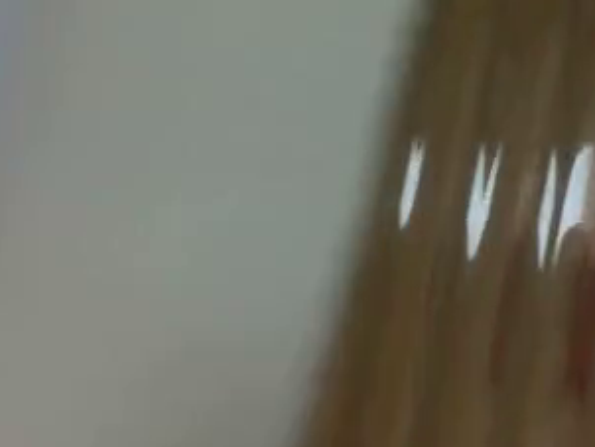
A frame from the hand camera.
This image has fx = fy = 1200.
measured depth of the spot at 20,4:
48 cm
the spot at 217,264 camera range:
41 cm
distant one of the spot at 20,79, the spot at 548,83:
the spot at 20,79
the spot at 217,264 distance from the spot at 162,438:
6 cm
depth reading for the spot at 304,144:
42 cm
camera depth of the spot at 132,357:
42 cm
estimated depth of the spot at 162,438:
40 cm
